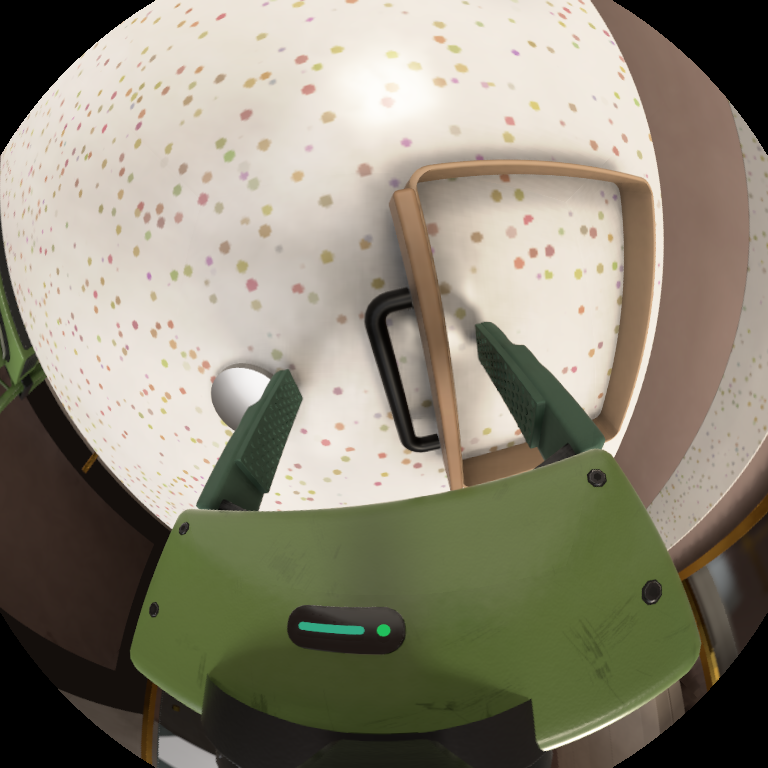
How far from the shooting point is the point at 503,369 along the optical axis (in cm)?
10.3

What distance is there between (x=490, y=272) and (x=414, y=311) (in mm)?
48

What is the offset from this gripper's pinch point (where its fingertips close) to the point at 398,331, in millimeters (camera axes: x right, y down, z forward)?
(9, -18, 1)

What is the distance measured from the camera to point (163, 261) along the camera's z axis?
0.371ft

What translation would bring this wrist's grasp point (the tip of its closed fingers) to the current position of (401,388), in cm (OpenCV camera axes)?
(1.0, 1.4, -1.0)

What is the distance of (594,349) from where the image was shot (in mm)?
154

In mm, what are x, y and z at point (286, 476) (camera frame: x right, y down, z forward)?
(-84, 80, 213)

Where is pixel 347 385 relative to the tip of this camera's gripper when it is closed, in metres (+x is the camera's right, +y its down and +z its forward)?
(-0.022, 0.012, 0.019)

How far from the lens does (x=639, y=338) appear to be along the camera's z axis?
0.124m

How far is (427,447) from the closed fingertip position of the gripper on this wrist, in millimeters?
57

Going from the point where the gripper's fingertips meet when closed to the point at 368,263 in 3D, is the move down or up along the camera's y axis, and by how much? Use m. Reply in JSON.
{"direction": "up", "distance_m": 0.050}

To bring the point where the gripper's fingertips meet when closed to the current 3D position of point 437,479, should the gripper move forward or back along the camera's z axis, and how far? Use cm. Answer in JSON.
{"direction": "forward", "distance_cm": 7.3}

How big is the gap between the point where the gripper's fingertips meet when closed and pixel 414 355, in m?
0.021

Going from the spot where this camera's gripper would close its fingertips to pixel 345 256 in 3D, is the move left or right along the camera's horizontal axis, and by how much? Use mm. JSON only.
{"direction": "left", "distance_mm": 19}

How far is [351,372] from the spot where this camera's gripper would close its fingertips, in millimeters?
24

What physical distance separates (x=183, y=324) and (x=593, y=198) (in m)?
0.268

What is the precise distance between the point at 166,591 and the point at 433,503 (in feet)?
0.211

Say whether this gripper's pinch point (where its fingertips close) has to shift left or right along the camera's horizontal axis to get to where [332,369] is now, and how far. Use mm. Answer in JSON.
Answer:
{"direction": "left", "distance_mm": 30}

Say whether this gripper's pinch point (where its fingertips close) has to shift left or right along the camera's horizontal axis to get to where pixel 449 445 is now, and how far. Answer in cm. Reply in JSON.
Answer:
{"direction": "right", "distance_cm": 3.6}

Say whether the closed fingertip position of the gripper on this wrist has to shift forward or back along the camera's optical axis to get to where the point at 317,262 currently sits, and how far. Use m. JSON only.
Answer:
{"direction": "back", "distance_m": 0.021}
